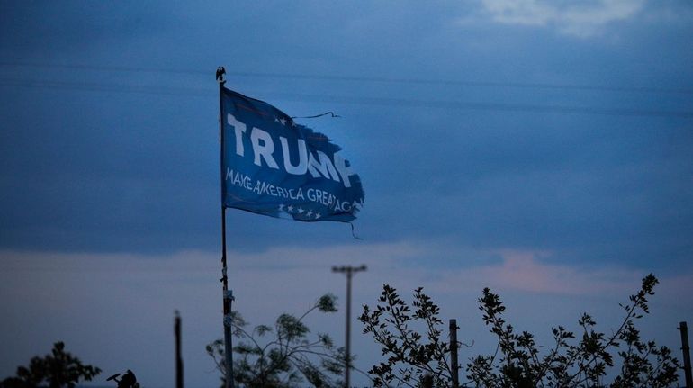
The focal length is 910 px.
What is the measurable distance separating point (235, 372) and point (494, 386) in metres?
8.76

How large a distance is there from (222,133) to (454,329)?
5488 mm

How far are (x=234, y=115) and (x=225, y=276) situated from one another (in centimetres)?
315

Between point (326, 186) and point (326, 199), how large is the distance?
272 millimetres

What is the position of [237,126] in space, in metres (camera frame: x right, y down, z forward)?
(-2.06, -1.27, 17.16)

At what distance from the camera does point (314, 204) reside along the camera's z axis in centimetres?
1772

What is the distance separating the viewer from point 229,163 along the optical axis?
1662 centimetres

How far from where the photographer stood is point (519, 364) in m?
16.6

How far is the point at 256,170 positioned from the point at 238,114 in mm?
1144

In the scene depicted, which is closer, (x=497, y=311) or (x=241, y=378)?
(x=497, y=311)

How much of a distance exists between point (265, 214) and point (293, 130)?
2.13 metres

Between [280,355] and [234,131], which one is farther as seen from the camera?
[280,355]

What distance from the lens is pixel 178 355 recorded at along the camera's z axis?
8320mm

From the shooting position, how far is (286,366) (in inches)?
880

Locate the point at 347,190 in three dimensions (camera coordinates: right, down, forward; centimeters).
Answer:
(3, -7, 1855)

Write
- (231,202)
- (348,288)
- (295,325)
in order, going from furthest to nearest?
1. (348,288)
2. (295,325)
3. (231,202)

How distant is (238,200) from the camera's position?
54.3ft

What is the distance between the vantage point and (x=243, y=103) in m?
17.4

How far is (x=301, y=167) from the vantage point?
1780cm

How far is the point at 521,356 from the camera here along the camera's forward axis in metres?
16.6

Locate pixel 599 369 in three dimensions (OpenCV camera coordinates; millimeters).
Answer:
(4593, 3182, 16547)

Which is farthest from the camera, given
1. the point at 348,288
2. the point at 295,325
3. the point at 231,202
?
the point at 348,288

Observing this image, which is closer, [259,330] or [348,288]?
[259,330]
